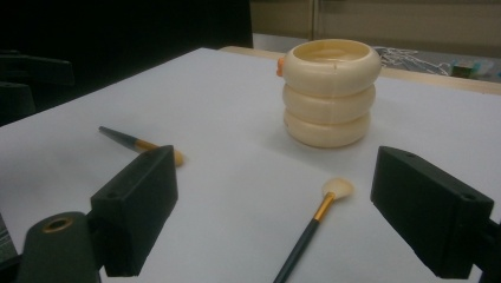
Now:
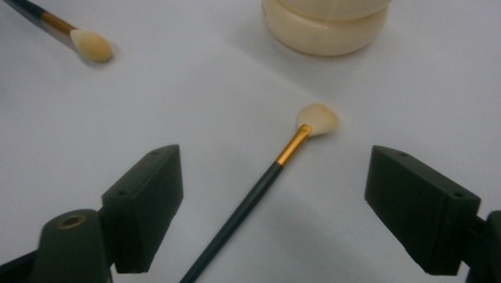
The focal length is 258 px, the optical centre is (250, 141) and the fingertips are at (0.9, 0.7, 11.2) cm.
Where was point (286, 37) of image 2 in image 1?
[304, 137]
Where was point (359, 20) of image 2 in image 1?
[352, 121]
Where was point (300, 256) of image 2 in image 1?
out of view
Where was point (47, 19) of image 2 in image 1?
[140, 144]
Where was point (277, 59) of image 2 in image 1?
[299, 153]
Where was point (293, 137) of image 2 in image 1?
[322, 201]
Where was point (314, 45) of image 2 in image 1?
[325, 140]
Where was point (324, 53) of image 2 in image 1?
[333, 145]
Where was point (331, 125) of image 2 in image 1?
[348, 190]
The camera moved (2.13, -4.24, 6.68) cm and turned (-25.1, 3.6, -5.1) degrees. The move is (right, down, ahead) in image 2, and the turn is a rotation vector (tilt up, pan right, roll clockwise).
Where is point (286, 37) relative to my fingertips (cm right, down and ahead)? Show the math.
Match in image 1: (304, 137)
Lens distortion: small, but the shift is too small to rely on once the turn is undone
Estimated depth ≈ 20.5 cm
Right of the camera = (x − centre x) × depth / focal length = (286 − 250) × 20.5 / 258 = 2.9 cm
Down from the camera = (y − centre y) × depth / focal length = (37 − 141) × 20.5 / 258 = -8.3 cm
From the fingertips = (right, down, depth) − fingertips = (2.9, -8.3, 20.5) − (0.9, 0.7, 11.2) = (2.0, -9.0, 9.3) cm
Between the fingers? no
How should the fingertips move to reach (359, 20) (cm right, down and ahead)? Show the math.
Match in image 1: (352, 121)
Lens distortion: small, but the shift is too small to rely on once the turn is undone
Estimated depth ≈ 18.2 cm
Right of the camera = (x − centre x) × depth / focal length = (359 − 250) × 18.2 / 258 = 7.7 cm
Down from the camera = (y − centre y) × depth / focal length = (20 − 141) × 18.2 / 258 = -8.5 cm
From the fingertips = (right, down, depth) − fingertips = (7.7, -8.5, 18.2) − (0.9, 0.7, 11.2) = (6.8, -9.2, 7.0) cm
Between the fingers? no
